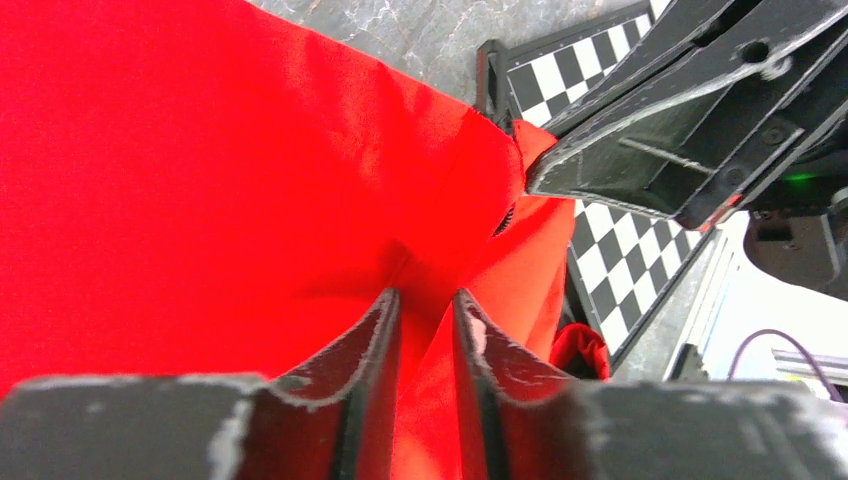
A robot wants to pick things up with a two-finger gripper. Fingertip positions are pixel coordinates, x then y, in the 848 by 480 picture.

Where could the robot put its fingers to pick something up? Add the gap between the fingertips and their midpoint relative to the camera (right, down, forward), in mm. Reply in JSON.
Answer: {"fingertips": [[585, 378], [587, 317]], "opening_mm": 54, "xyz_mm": [138, 95, 384]}

